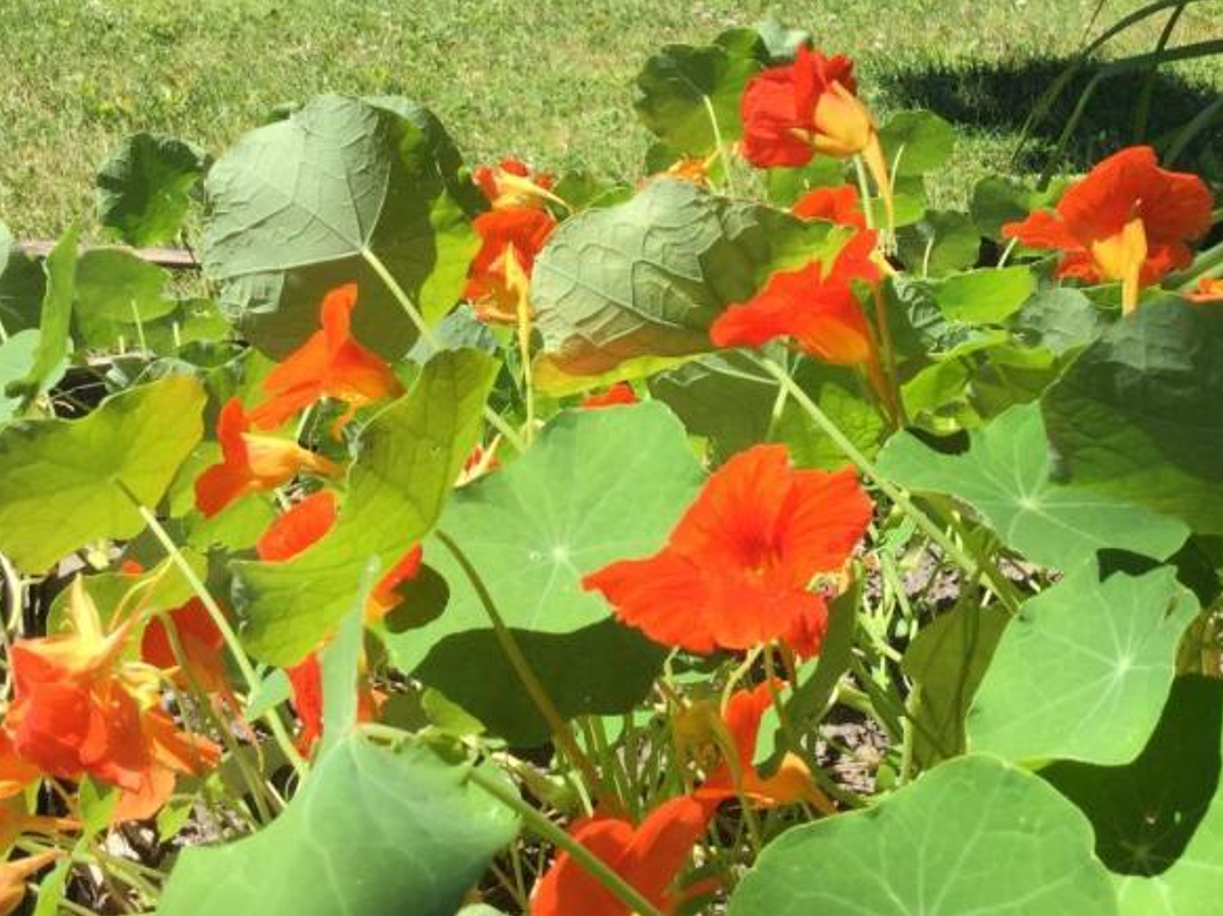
the orange nasturtium flower located at x=742, y=559 aperture needed (centimeters): 6.2
line length the round green nasturtium leaf located at x=328, y=889 to the orange nasturtium flower located at x=742, y=559 (centimeters): 13.0
